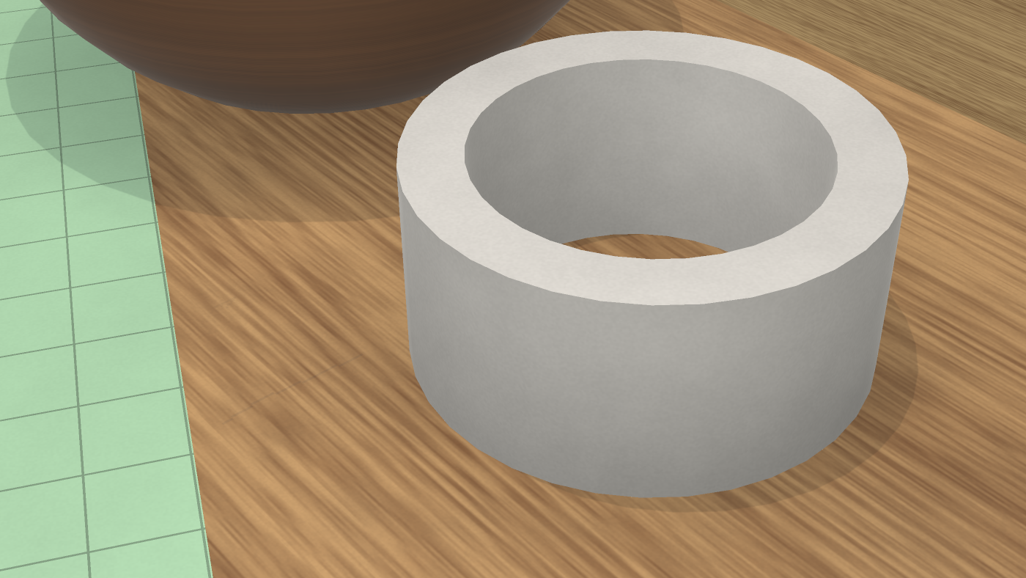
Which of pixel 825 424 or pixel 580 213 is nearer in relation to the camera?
pixel 825 424

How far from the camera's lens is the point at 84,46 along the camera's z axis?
0.444 meters

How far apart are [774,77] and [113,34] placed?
15.9 centimetres

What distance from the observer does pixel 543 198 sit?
0.350 meters

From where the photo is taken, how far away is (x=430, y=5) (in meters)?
0.347

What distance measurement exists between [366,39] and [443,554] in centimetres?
13.0

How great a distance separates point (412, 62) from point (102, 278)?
91 mm

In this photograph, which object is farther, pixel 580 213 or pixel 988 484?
pixel 580 213

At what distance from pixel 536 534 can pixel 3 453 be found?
0.365 feet

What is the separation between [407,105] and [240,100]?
5.3 centimetres

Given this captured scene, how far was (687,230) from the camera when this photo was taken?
1.183 ft

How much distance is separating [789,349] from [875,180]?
0.139 ft

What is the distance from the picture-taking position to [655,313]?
26.5 centimetres

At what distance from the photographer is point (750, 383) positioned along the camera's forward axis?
278 mm

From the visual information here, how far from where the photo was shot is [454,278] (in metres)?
0.283

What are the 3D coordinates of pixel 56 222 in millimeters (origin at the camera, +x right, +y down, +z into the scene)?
(-114, -17, 371)

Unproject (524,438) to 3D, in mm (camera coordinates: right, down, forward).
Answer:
(2, 29, 293)

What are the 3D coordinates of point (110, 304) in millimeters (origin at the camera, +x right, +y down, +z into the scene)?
(-93, 4, 344)

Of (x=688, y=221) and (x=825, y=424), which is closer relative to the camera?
(x=825, y=424)

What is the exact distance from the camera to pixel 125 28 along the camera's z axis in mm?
355

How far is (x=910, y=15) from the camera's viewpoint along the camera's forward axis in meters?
1.769
